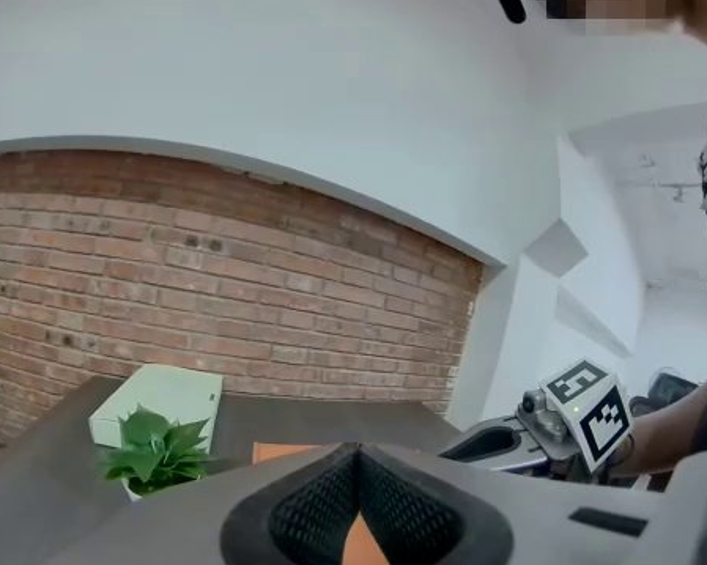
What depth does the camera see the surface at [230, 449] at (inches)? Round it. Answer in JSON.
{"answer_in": 16}
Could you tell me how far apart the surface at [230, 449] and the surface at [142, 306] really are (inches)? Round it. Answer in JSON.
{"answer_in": 20}
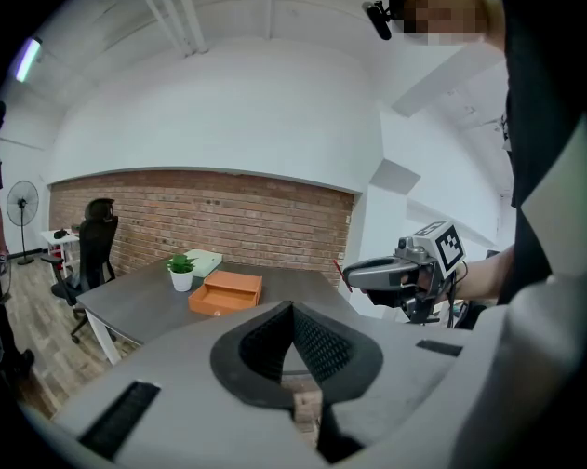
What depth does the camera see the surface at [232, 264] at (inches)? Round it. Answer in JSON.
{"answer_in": 40}
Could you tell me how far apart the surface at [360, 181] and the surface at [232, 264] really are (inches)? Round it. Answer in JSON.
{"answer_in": 46}
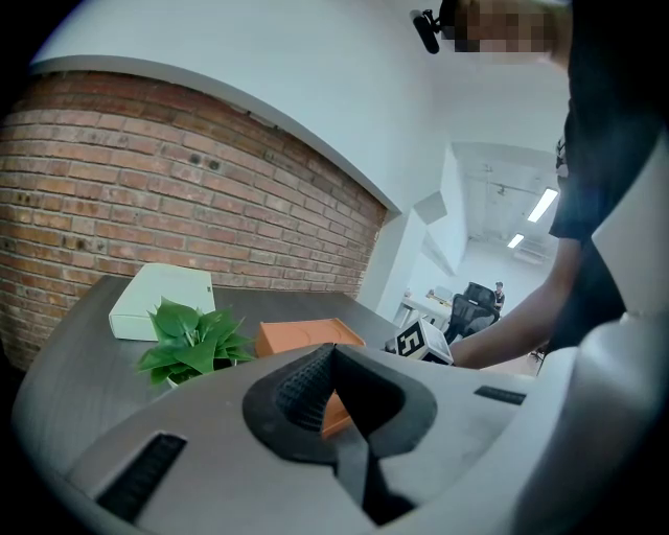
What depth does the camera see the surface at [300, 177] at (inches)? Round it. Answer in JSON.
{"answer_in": 26}
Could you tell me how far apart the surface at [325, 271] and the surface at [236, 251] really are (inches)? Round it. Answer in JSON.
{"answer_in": 20}
